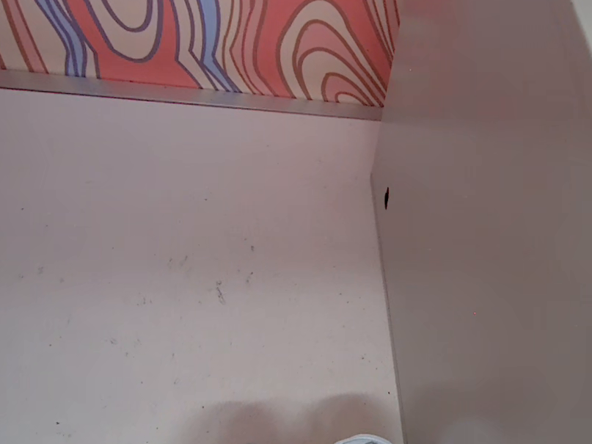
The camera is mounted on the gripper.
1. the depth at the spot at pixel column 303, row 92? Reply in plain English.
Looks like 632 mm.
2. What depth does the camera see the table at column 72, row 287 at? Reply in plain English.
It's 491 mm away.
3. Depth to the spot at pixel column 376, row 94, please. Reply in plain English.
The depth is 627 mm.
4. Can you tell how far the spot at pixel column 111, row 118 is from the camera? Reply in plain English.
Roughly 590 mm from the viewpoint.
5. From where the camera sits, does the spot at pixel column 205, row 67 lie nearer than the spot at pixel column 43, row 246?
Nope.
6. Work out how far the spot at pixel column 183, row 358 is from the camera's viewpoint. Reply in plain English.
It's roughly 454 mm from the lens.
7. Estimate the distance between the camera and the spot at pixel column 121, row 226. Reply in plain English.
Close to 522 mm.
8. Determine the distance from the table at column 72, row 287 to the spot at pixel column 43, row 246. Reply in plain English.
approx 46 mm
